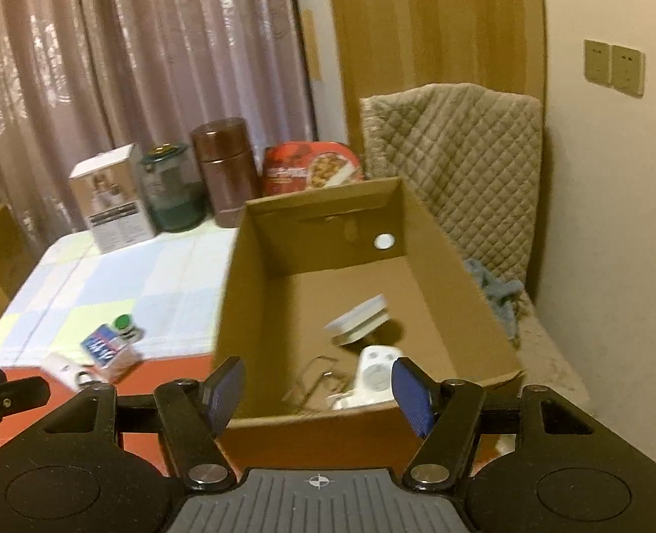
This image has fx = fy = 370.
<question>Tell me the distance from the viewpoint to the point at (50,361). A rough figure will do. Answer in a sentence.</question>
<answer>The point at (50,361) sits 44 centimeters from the camera.</answer>
<question>Would the green-capped bottle seen at (123,323) be farther from the viewpoint than the white square container seen at (360,323)? True or false?</question>
<answer>true</answer>
<question>Which sits closer to the camera, the white tube seen at (62,370) or the quilted chair seen at (461,152), in this frame? Answer in a sentence.</question>
<answer>Of the white tube seen at (62,370) and the quilted chair seen at (461,152), nearest the camera position is the white tube.</answer>
<question>Estimate the distance between the camera and the open cardboard box seen at (446,278). A rough figure will do. Answer in a sentence.</question>
<answer>In camera coordinates, the open cardboard box seen at (446,278) has a depth of 37 centimeters.</answer>
<question>How far is the white tube seen at (62,370) away from the green-capped bottle seen at (123,323)? A rough figure will do. Answer in a sentence.</question>
<answer>The direct distance between the white tube seen at (62,370) and the green-capped bottle seen at (123,323) works out to 12 centimeters.</answer>
